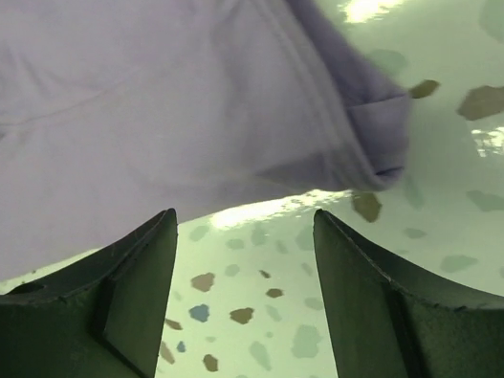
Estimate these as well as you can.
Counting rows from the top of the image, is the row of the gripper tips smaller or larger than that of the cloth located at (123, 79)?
Larger
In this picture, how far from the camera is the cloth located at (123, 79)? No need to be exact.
About 8 inches
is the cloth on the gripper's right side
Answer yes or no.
No
